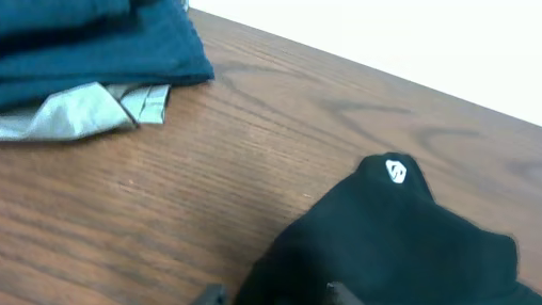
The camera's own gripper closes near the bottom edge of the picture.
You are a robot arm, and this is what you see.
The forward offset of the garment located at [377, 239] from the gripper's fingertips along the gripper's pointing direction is 121 mm.
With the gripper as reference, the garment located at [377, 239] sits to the right.
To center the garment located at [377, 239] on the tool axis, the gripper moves 68 mm to the right and 66 mm down.
